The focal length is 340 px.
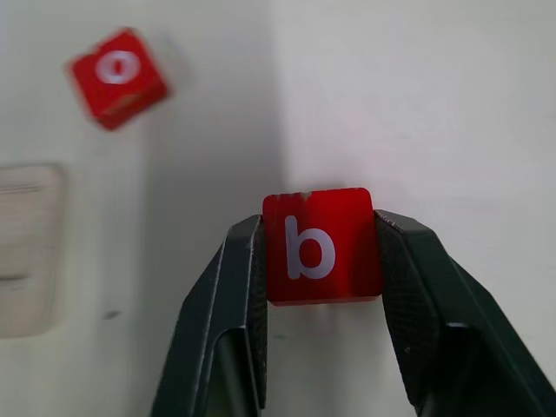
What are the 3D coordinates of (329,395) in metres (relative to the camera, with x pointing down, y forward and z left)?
(0.050, 0.091, -0.015)

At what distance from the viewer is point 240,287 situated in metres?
0.067

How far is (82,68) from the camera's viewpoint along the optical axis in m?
0.128

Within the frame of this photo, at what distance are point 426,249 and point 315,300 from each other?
32 millimetres

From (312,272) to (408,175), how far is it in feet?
0.164

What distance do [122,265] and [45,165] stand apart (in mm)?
51

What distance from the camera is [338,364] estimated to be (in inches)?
3.70

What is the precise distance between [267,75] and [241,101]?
15 mm

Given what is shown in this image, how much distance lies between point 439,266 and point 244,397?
0.046 m

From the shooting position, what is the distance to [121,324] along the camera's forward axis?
11.1 centimetres

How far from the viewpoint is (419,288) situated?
65 mm

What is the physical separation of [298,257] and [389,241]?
0.025 m

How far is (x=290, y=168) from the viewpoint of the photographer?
121 millimetres

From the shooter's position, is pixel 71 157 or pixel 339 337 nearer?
pixel 339 337

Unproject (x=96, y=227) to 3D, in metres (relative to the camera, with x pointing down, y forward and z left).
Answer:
(0.007, 0.121, 0.063)

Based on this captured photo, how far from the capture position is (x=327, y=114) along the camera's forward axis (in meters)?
0.126

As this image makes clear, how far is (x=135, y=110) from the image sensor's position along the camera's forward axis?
0.130 metres

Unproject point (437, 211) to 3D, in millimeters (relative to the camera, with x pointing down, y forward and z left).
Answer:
(1, 108, -52)

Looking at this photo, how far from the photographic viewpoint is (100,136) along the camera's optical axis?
0.429 ft

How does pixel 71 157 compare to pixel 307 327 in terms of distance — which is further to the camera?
pixel 71 157
